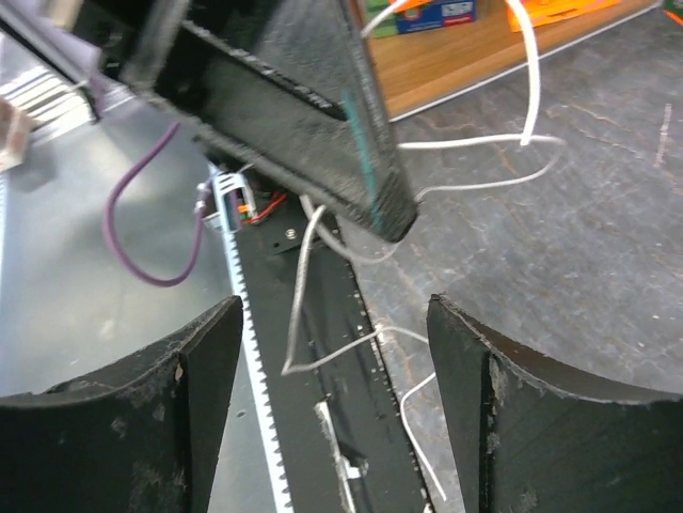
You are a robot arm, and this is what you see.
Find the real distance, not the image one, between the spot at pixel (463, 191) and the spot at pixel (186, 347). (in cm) 36.5
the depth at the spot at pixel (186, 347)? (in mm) 98
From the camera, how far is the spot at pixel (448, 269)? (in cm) 39.1
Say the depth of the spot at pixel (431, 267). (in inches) 15.6
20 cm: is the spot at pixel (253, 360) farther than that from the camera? yes
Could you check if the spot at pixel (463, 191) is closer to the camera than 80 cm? yes
